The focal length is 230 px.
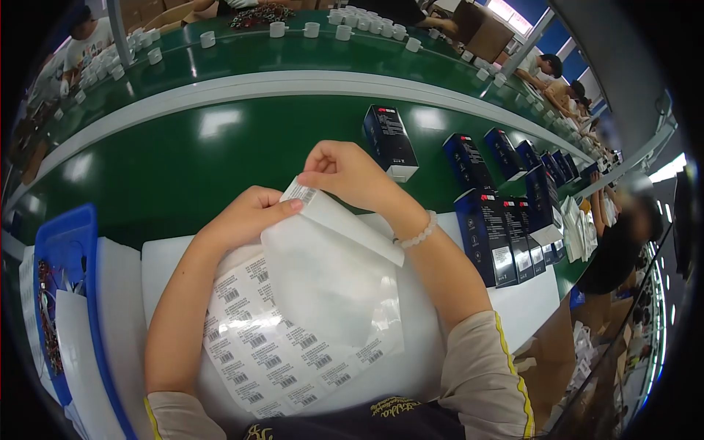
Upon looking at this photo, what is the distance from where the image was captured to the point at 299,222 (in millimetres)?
282

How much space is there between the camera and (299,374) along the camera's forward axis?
0.225 m

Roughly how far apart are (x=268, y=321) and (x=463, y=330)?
0.246m

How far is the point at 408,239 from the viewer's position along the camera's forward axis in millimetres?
251

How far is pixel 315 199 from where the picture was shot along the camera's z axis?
28.1 cm

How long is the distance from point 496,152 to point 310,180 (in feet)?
2.045

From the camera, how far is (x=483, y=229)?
31.6 centimetres

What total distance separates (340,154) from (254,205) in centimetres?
11.7

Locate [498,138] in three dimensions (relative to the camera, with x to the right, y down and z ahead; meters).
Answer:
(0.474, -0.264, 0.556)

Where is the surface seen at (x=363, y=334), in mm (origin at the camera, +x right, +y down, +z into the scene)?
(21, 139, 257)

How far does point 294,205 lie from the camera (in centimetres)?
26.1

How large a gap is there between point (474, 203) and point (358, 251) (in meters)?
0.210

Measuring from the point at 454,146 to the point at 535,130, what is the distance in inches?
35.30

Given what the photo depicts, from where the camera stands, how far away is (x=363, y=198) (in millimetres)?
251

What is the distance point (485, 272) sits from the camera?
30.6 cm

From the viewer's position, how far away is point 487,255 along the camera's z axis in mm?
306

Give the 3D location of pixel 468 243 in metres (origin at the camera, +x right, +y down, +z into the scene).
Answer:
(0.209, 0.036, 0.348)
